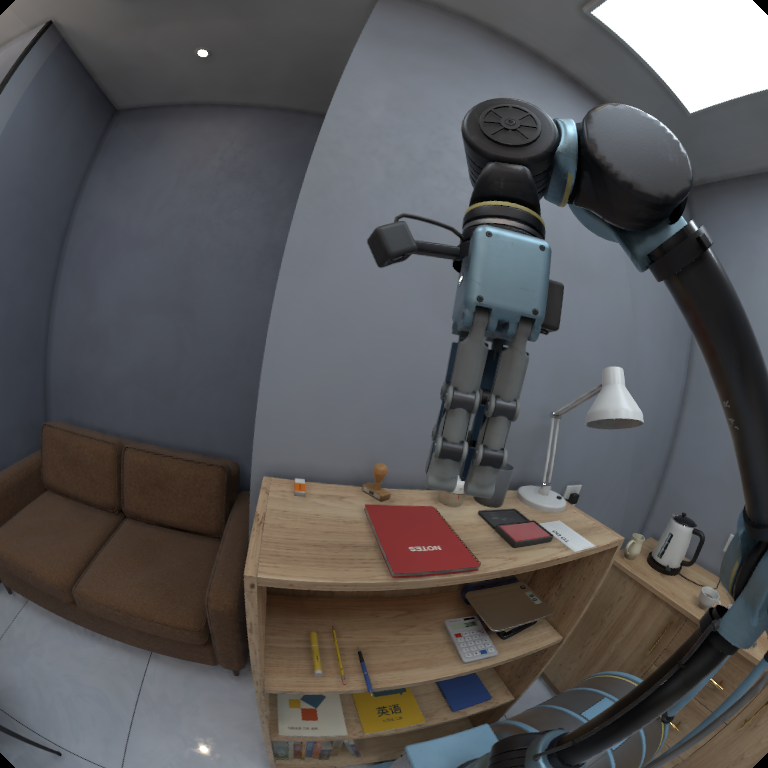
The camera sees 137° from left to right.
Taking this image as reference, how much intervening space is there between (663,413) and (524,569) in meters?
1.16

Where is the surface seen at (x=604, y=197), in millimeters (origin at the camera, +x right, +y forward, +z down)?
(160, 167, -135)

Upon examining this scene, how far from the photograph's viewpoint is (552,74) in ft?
2.23

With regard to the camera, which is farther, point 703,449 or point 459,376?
point 703,449

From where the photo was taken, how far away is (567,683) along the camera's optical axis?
0.84 meters

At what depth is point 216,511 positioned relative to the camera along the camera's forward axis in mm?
1249

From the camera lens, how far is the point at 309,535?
471mm

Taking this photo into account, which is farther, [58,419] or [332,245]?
[58,419]

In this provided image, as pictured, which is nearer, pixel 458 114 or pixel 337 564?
pixel 337 564

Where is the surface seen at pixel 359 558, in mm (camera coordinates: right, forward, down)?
(-37, 438, 265)

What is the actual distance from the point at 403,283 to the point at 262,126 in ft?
4.93

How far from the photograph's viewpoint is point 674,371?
3.371ft

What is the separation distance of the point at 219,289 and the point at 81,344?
2.984 feet

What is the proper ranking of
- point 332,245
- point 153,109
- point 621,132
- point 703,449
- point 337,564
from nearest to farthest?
point 621,132
point 337,564
point 332,245
point 703,449
point 153,109

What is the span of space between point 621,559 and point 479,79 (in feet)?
5.87

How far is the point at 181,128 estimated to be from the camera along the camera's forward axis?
1139 mm

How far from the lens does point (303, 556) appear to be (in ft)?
1.36

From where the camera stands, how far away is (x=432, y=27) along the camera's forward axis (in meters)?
0.56

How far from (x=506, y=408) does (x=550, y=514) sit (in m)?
0.67

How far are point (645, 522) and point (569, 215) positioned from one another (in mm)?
1491

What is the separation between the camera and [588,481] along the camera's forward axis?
938 millimetres

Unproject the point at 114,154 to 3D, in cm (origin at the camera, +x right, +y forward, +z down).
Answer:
(-157.1, 104.4, -133.8)

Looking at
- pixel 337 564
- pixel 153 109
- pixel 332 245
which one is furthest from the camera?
pixel 153 109
